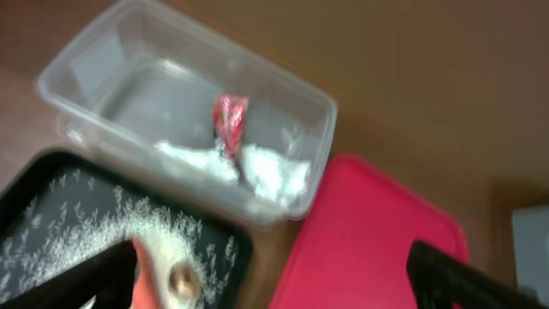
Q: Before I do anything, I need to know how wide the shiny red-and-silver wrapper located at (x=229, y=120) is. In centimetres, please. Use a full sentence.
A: The shiny red-and-silver wrapper located at (x=229, y=120) is roughly 4.7 centimetres across.
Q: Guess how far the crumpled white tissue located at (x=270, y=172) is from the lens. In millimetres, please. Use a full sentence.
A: The crumpled white tissue located at (x=270, y=172) lies at roughly 383 millimetres from the camera.
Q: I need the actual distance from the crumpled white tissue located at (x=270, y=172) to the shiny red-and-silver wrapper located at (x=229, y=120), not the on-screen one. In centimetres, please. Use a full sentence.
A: The crumpled white tissue located at (x=270, y=172) and the shiny red-and-silver wrapper located at (x=229, y=120) are 11.0 centimetres apart.
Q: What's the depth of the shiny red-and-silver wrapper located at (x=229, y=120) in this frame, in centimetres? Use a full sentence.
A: The distance from the camera to the shiny red-and-silver wrapper located at (x=229, y=120) is 42.9 centimetres.
